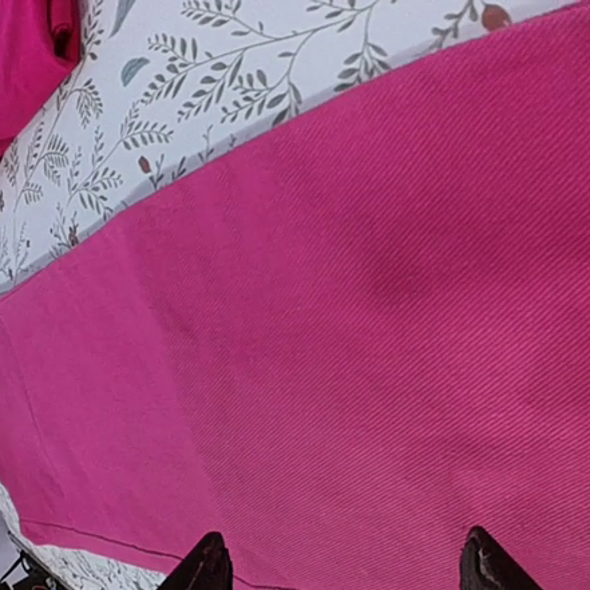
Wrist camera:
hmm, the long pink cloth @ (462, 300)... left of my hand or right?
Right.
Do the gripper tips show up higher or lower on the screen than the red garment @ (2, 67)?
Lower.
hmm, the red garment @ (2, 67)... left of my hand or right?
Left.
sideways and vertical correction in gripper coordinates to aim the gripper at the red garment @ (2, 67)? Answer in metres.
Left 0.203 m; up 0.142 m.
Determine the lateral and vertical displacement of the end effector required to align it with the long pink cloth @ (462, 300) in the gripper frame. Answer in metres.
Right 0.032 m; up 0.040 m.
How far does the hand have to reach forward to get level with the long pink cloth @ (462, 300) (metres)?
0.049 m.
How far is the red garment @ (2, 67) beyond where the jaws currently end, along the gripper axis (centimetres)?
17.9 cm.
